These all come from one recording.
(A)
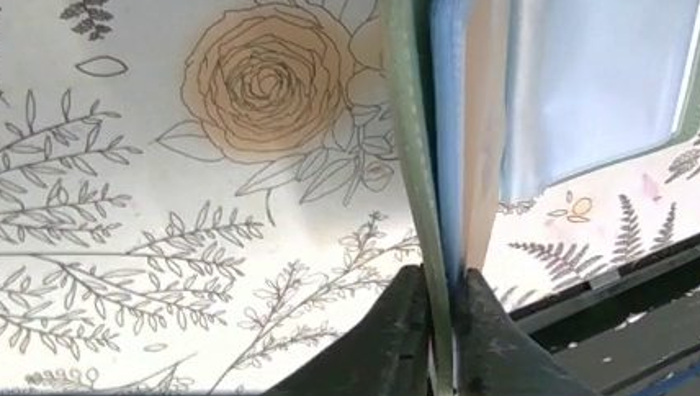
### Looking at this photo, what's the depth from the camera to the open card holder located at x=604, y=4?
The depth is 0.173 m.

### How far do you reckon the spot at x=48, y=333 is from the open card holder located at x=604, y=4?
About 0.165 m.

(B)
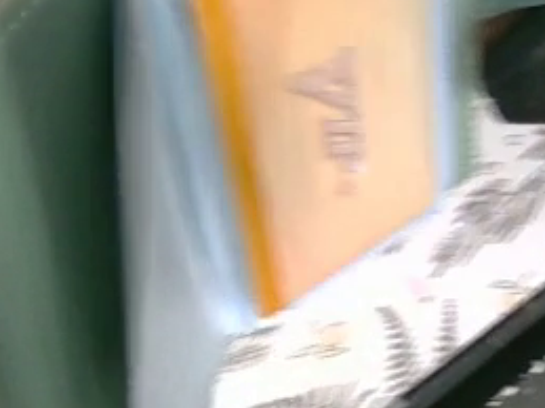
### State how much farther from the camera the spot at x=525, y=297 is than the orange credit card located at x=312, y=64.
Roughly 0.119 m.

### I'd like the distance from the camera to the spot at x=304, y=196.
It's 0.171 m away.

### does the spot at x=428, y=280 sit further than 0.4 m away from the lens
No

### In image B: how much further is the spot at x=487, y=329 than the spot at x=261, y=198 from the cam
The spot at x=487, y=329 sits 0.111 m further back.

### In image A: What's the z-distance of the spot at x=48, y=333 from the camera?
Its depth is about 0.189 m.

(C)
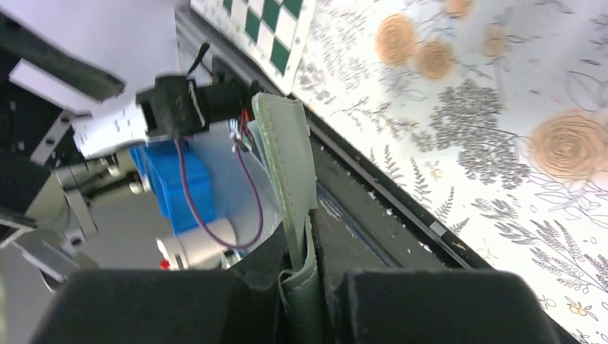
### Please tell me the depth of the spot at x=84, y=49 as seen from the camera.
0.600 m from the camera.

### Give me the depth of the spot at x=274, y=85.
Maybe 0.427 m.

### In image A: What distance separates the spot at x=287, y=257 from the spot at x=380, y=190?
approx 0.032 m

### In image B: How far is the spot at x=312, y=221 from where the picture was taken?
Looks like 0.175 m.

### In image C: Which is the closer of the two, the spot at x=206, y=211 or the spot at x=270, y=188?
The spot at x=270, y=188, I think.

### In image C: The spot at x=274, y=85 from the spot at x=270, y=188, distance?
Close to 0.179 m.

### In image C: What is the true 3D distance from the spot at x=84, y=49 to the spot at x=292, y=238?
About 0.712 m apart.

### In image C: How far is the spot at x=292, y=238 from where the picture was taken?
The spot at x=292, y=238 sits about 0.098 m away.

